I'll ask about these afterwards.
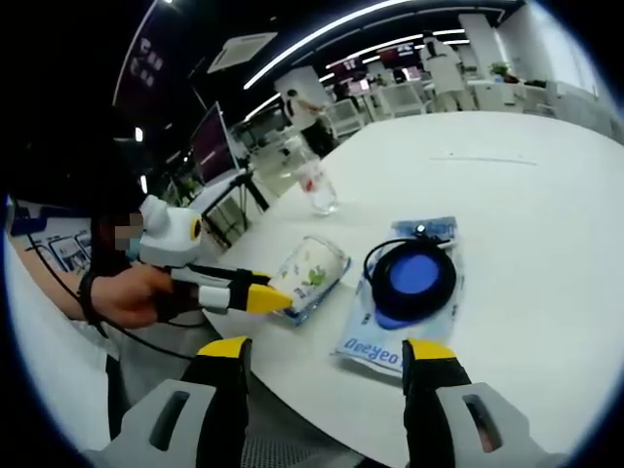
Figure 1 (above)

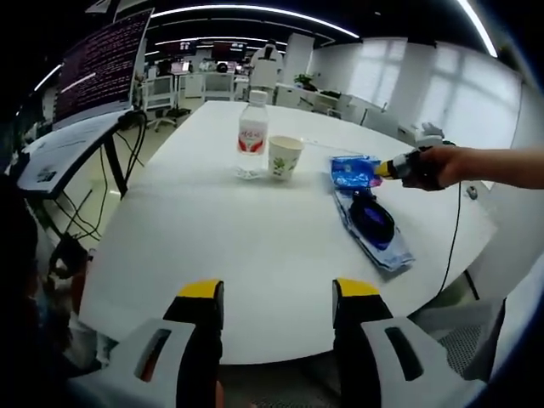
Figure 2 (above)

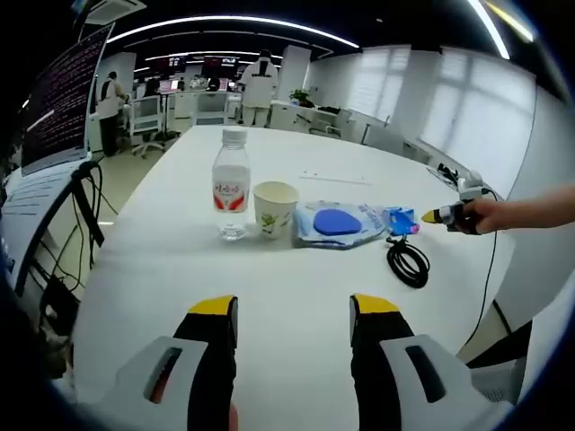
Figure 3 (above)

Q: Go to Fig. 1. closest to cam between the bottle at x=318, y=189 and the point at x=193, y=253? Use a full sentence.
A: The bottle at x=318, y=189 and the point at x=193, y=253 differ in depth, and the closer of them is the point at x=193, y=253.
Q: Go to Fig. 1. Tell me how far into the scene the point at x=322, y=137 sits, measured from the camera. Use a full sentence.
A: The point at x=322, y=137 is at a depth of 3.28 meters.
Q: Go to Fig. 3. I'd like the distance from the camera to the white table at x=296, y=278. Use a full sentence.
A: The camera's distance to the white table at x=296, y=278 comes out to 0.27 meters.
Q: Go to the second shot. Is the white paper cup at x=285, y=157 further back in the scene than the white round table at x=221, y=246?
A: yes
